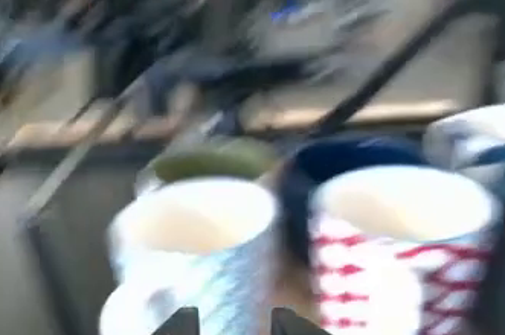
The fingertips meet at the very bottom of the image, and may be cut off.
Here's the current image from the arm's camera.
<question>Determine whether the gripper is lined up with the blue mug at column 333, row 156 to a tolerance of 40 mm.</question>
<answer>No.</answer>
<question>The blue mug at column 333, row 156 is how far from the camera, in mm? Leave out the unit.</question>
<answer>391</answer>
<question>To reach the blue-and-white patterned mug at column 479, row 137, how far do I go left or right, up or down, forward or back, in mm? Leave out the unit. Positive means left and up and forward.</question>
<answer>-187, +8, +244</answer>
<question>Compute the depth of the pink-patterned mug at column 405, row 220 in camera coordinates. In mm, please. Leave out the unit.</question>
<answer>269</answer>
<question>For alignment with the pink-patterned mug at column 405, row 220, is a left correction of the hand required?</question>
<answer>No.</answer>
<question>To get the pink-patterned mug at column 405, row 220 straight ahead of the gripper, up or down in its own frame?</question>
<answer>down</answer>
